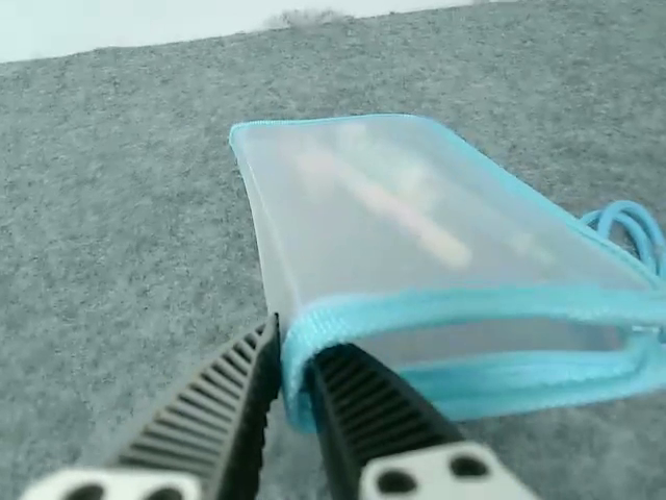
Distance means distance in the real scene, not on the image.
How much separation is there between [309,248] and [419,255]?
44 mm

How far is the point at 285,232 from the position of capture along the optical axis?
0.194m

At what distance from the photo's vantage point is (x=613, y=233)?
24.3 cm

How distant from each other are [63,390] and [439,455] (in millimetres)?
196

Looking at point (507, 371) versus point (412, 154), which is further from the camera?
point (412, 154)

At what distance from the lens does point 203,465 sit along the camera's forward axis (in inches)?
3.06

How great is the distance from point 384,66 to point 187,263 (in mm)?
209

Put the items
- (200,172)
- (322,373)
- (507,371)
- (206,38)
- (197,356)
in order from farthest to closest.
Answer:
(206,38)
(200,172)
(197,356)
(507,371)
(322,373)

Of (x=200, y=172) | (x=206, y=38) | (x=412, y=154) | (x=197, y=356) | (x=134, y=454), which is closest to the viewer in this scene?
(x=134, y=454)

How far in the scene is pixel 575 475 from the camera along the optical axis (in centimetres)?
18.2

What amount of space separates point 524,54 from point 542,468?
0.957 ft

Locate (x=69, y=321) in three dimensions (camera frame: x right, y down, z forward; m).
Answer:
(-0.129, 0.035, 0.232)

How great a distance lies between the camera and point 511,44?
36.0 cm

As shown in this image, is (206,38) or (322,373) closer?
(322,373)

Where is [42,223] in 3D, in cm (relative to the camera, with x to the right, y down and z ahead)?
(-16.7, -1.5, 27.1)

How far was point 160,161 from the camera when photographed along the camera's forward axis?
0.972 feet

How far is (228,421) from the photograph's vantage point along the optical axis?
8.8cm

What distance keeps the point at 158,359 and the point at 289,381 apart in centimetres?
12.6

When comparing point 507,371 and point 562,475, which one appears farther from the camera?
point 562,475

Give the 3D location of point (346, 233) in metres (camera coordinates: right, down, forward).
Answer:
(0.006, -0.007, 0.194)

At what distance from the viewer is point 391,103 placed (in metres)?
0.323

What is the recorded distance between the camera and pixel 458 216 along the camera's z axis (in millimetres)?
207
